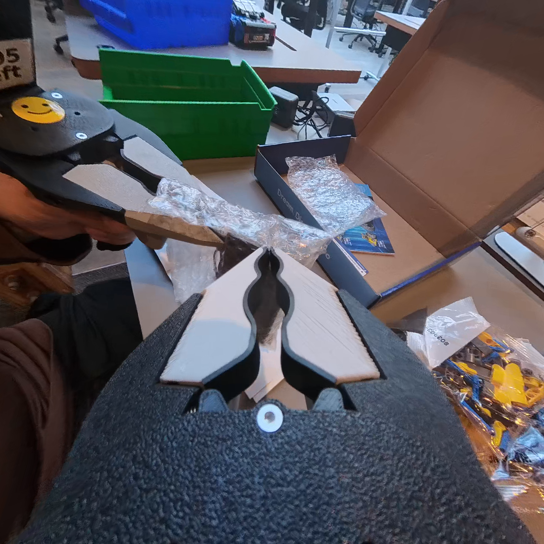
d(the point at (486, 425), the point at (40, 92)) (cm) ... 42.9
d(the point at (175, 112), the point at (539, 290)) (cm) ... 67.7
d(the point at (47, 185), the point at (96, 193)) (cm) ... 2.3
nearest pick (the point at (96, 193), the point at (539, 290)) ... point at (96, 193)
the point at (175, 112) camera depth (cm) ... 36.4
